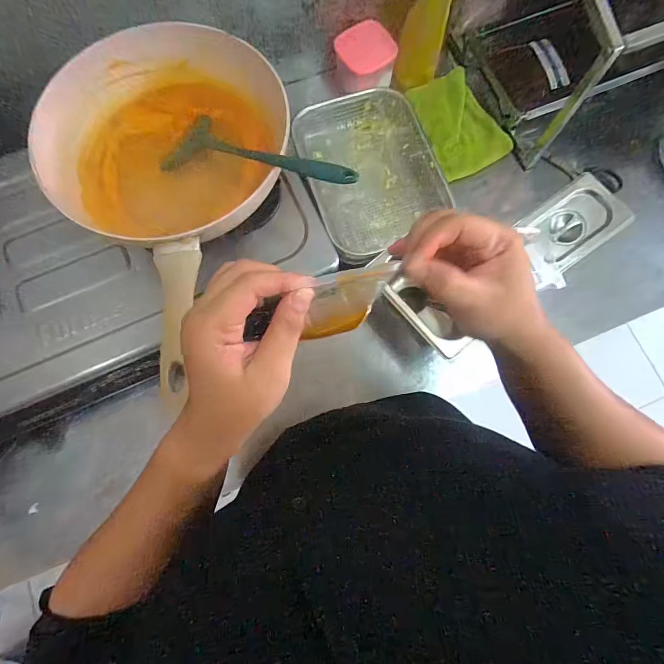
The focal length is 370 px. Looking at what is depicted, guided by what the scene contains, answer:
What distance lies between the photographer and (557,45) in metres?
0.68

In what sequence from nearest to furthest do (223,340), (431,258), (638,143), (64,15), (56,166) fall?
(223,340) < (431,258) < (56,166) < (64,15) < (638,143)

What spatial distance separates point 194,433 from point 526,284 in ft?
0.81

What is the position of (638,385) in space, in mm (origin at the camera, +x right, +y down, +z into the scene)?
(1227, 215, 1490)

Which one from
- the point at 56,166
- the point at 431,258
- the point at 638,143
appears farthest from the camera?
the point at 638,143

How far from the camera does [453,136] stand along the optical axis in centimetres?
65.3

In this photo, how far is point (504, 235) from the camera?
0.24m

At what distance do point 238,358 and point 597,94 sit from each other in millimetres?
836

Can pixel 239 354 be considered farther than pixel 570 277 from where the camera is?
No

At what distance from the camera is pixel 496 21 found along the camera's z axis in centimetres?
68.7

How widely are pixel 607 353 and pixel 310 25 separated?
169.0cm

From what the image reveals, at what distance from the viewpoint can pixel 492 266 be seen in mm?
245

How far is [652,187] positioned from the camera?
26.07 inches

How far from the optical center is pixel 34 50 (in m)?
0.51

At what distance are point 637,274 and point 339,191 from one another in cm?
51.0

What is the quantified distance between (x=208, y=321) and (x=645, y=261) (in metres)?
0.72

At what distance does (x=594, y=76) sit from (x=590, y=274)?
277mm

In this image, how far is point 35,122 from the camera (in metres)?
0.42

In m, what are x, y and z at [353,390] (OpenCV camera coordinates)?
(0.032, 0.090, 0.573)

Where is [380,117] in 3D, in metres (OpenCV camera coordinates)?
(0.087, -0.382, 0.661)

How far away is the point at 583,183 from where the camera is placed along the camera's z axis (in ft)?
2.07

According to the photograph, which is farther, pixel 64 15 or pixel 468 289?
pixel 64 15

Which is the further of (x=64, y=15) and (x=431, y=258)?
(x=64, y=15)
